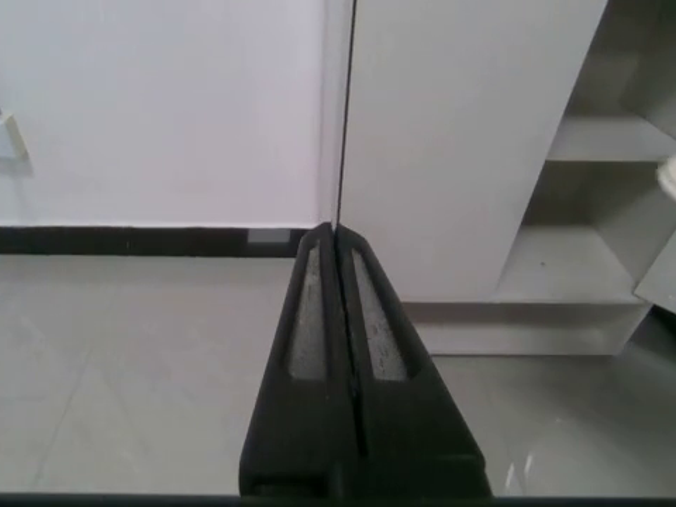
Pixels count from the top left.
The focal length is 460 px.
Seen from the camera, pixel (214, 211) lies at a depth of 76 cm.
The camera is separated from pixel (309, 75) by 65 cm.
Between pixel (668, 430) and pixel (438, 145), the one lying at greater depth is pixel (668, 430).
Pixel (668, 430) and pixel (207, 141) sit about 76 cm from each other.
Relative to the camera, pixel (603, 434) sits at a depth of 64 cm.
Going straight from pixel (603, 434) to pixel (309, 75) covers 63 cm.
Pixel (438, 145) and pixel (600, 390) sit about 46 cm from each other.
